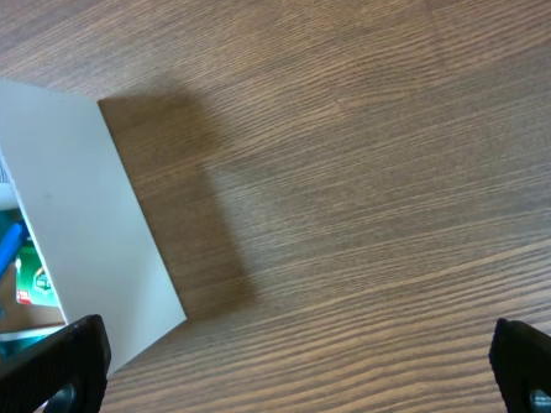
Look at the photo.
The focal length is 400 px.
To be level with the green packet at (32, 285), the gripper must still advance 0.17 metres.
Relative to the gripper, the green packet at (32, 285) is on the left.
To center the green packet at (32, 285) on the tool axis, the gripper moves 0.21 metres to the left and 0.12 metres down.
